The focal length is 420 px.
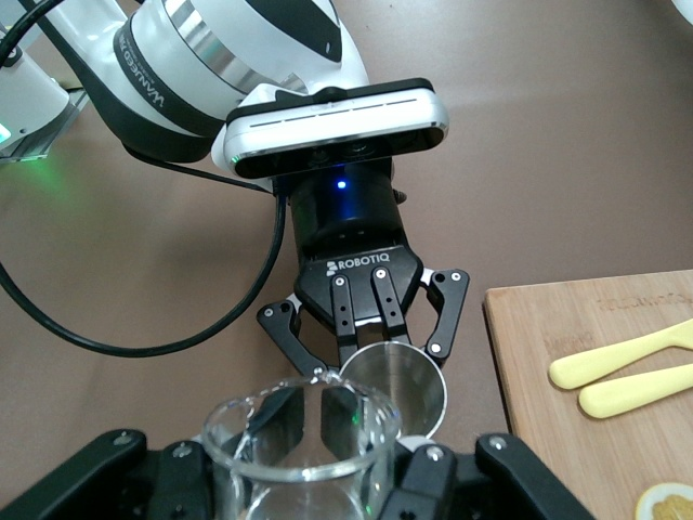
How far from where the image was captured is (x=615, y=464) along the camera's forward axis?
26.7 cm

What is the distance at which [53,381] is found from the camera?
15.57 inches

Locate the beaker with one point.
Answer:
(295, 438)

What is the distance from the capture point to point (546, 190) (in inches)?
16.93

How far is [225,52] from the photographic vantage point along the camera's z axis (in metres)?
0.228

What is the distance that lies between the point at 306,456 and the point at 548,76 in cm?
57.5

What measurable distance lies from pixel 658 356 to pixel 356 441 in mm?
283

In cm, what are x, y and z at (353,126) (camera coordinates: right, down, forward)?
(0.2, -6.4, 19.6)

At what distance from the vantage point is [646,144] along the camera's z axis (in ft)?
1.454

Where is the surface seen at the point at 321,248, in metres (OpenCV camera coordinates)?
(-0.016, -0.008, 0.245)

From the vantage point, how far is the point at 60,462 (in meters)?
0.349

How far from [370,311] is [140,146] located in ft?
0.614

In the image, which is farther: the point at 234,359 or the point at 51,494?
the point at 234,359

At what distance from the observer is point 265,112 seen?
20.4cm

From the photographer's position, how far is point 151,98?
0.248 m

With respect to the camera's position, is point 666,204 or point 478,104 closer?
point 666,204

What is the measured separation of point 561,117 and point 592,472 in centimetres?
38.9

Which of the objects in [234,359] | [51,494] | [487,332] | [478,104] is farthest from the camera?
[478,104]
